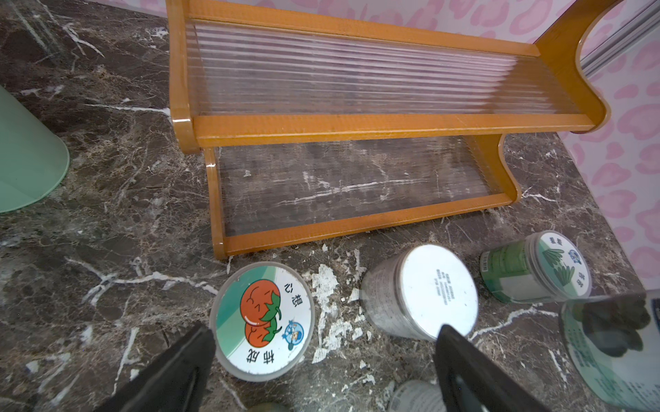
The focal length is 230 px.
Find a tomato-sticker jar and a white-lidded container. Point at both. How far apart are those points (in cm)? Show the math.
Tomato-sticker jar: at (262, 312), depth ≈ 18.6 cm
White-lidded container: at (418, 294), depth ≈ 21.2 cm
Difference across the image ≈ 13.6 cm
Depth difference = 21.2 - 18.6 = 2.6 cm
Total distance = √(difference across the image² + depth difference²) = √(13.6² + 2.6²) = 13.8 cm
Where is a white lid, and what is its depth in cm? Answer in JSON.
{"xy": [438, 290], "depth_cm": 21.8}
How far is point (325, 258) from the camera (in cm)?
30.5
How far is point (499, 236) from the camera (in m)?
0.395
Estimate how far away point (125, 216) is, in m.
0.266
